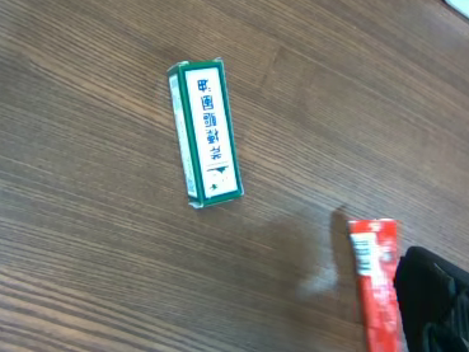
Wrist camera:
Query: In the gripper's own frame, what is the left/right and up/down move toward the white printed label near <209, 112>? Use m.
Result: Right: 0.010 meters, down: 0.041 meters
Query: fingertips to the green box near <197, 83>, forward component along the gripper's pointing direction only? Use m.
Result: About 0.184 meters
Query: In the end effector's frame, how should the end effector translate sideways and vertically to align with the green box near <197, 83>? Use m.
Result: Right: 0.002 meters, down: 0.023 meters
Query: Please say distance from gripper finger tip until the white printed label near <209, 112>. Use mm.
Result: About 182 millimeters
